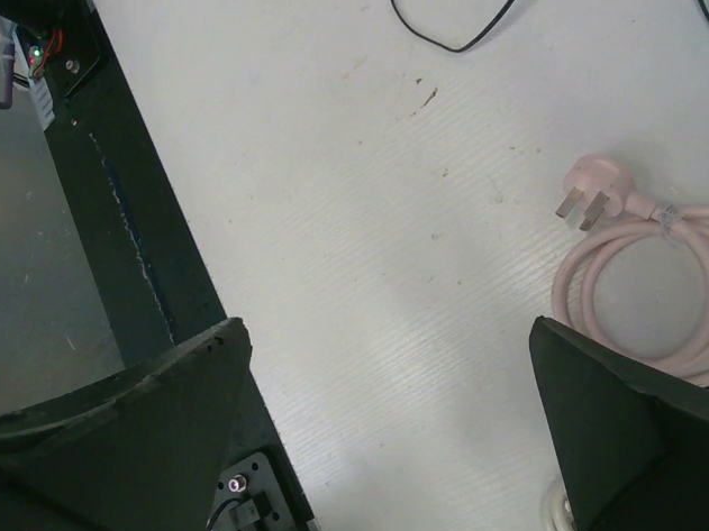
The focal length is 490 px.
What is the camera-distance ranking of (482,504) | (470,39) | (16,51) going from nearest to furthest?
(482,504) → (470,39) → (16,51)

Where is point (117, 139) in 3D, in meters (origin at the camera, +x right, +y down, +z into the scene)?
(-0.227, -0.121, 0.487)

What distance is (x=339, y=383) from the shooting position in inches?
14.12

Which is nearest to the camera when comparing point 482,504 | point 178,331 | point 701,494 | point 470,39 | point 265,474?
point 701,494

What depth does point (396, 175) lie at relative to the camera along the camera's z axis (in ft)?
1.14

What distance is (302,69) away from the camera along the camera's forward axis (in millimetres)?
390

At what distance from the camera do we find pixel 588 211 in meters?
0.25

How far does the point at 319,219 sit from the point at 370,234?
4.5 cm

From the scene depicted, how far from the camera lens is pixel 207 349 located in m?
0.12

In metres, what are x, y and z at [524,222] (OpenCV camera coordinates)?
(0.109, -0.027, 0.302)

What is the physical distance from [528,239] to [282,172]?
0.655ft

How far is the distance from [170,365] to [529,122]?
0.28 metres

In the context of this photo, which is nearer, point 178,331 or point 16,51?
point 178,331

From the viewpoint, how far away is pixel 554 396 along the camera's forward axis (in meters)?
0.12

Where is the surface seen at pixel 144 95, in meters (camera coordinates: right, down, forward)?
(-0.196, -0.160, 0.474)

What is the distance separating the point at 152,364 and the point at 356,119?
11.43 inches

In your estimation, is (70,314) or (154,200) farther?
(70,314)

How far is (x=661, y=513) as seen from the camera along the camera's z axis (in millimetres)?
74

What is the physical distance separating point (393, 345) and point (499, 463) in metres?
0.10

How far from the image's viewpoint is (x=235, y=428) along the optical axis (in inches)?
15.84

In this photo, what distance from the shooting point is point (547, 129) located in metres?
0.30

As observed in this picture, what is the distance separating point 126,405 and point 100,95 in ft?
1.66
